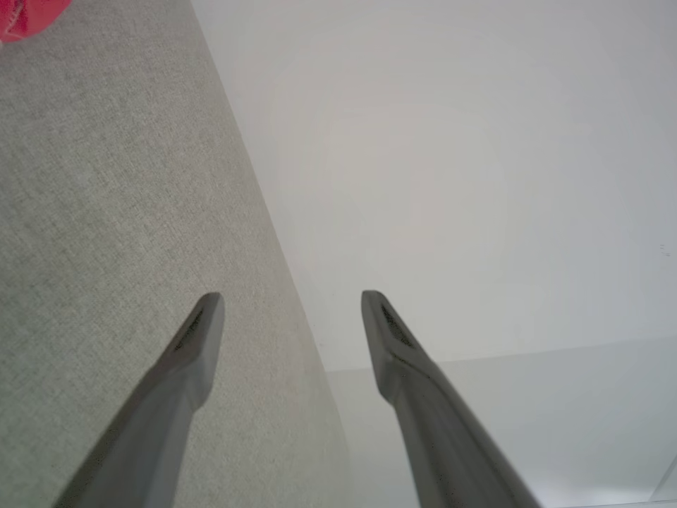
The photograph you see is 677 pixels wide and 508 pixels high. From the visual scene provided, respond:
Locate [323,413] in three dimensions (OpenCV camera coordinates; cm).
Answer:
(-2.0, 20.5, 45.0)

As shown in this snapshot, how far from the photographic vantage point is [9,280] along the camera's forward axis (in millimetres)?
109

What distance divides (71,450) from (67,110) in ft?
0.48

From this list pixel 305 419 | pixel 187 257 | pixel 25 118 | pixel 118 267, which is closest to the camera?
pixel 25 118

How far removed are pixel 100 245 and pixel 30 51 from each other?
3.50 inches

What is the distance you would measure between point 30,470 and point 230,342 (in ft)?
0.45

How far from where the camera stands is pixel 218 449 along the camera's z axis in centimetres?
20.8

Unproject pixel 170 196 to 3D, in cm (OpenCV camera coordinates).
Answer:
(-10.3, -3.5, 20.1)

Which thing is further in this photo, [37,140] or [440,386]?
[37,140]

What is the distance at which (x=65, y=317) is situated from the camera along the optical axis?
12.8 centimetres

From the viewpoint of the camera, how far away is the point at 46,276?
0.12m

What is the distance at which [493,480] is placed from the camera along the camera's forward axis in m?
0.06

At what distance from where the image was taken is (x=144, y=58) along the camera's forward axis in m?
0.20

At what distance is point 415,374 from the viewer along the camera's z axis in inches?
2.90

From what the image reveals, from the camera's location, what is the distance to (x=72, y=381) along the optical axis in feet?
0.42

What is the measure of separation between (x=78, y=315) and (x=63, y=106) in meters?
0.09

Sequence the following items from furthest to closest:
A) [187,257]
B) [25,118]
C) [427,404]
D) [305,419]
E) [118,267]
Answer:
1. [305,419]
2. [187,257]
3. [118,267]
4. [25,118]
5. [427,404]

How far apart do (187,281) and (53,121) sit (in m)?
0.11

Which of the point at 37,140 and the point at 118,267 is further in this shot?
the point at 118,267

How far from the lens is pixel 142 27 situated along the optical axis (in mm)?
206

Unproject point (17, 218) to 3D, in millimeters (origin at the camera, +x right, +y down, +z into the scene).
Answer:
(-121, -13, 114)

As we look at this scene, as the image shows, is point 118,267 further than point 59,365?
Yes

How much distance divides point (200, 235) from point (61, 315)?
0.11 m
